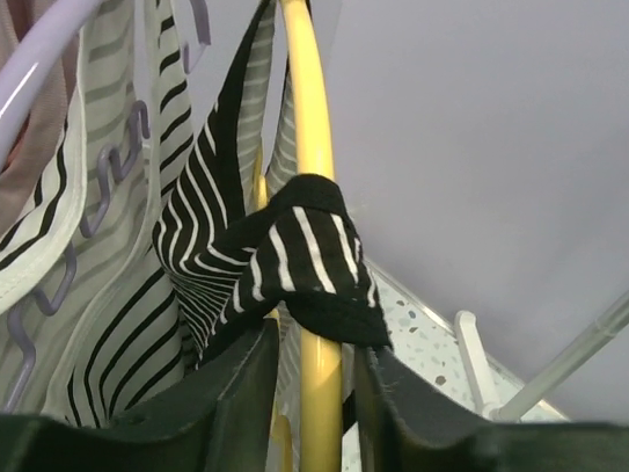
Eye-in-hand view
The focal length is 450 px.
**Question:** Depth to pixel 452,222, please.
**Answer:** The camera is 692 millimetres from pixel 452,222.

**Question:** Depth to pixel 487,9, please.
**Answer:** The camera is 549 millimetres from pixel 487,9.

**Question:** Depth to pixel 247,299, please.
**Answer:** The camera is 125 millimetres from pixel 247,299.

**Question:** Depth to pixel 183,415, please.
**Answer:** The camera is 74 millimetres from pixel 183,415.

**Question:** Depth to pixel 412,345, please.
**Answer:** The camera is 678 millimetres from pixel 412,345.

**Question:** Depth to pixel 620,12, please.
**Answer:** The camera is 460 millimetres from pixel 620,12.

